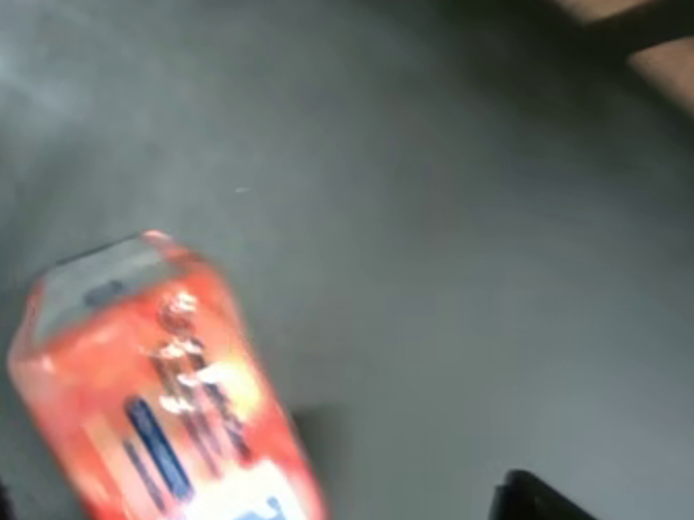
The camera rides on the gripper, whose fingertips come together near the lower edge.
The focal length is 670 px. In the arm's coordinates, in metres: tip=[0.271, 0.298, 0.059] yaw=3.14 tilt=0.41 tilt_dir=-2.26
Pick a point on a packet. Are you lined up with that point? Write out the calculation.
Packet: pixel (145, 393)
Going straight down, the gripper lands at: (248, 509)
Error right in the picture ≈ -0.015 m
Error up in the picture ≈ 0.021 m
Picture right, in the arm's axes = (cos(yaw), sin(yaw)) = (cos(3.14), sin(3.14)) = (-1.000, 0.002)
Picture up, in the arm's axes = (-sin(yaw), cos(yaw)) = (-0.002, -1.000)
Move = error right · picture right + error up · picture up = -0.015 · (-1.000, 0.002) + 0.021 · (-0.002, -1.000) = (0.015, -0.021) m
New position = tip + move = (0.271, 0.298) + (0.015, -0.021) = (0.286, 0.277) m
Length of the move = √(0.015² + (-0.021)²) = 0.026 m
Lined up (within 0.02 m)? 0.026 ≥ 0.02, so no
